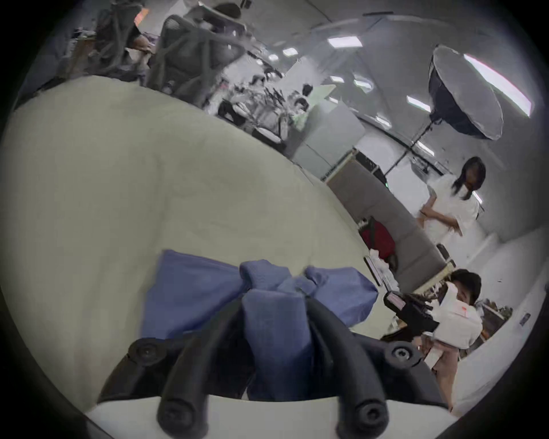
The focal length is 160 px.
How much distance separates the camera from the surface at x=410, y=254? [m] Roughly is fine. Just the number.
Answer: 0.75
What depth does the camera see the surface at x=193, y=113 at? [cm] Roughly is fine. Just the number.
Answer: 59
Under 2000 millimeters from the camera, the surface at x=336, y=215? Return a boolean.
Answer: True
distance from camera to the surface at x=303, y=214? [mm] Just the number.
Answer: 541
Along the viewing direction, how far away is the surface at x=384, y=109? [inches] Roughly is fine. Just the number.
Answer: 219
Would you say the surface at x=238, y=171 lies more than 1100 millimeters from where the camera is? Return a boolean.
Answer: False
